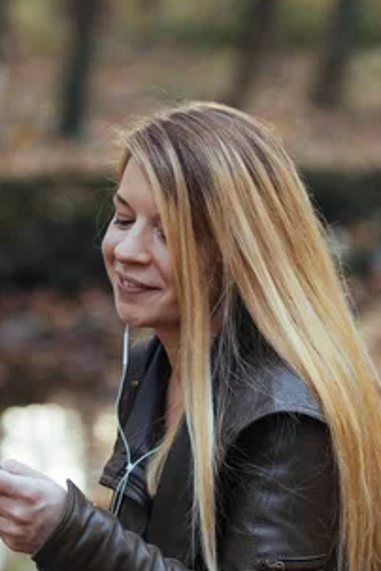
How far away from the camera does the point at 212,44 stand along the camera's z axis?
80.9ft

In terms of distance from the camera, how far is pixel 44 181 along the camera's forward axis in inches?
487

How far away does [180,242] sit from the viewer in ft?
7.04

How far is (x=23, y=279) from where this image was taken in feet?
40.8

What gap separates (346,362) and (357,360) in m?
0.04

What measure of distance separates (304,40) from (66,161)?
40.0 ft

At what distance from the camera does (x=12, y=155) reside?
14.1 meters

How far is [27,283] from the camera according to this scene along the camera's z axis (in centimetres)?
1245

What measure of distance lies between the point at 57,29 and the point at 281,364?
2351 centimetres

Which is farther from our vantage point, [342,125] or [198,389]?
[342,125]

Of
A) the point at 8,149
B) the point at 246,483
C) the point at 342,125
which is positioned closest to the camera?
the point at 246,483

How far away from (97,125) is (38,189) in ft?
15.5

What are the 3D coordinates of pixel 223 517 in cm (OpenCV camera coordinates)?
(5, 35, 208)

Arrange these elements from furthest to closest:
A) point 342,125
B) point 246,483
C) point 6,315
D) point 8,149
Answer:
point 342,125
point 8,149
point 6,315
point 246,483

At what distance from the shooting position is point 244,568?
2.01 metres

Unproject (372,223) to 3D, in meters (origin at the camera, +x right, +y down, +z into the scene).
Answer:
(1.85, -0.63, 14.24)

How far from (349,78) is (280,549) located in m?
19.4

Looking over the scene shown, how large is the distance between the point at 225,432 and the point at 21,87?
18.0 metres

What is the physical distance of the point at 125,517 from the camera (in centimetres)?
225

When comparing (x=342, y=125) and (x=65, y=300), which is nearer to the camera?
(x=65, y=300)

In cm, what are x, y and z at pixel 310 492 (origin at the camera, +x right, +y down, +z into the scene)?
(18, 31, 203)

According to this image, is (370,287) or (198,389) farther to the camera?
(370,287)

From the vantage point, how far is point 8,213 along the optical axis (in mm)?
12234
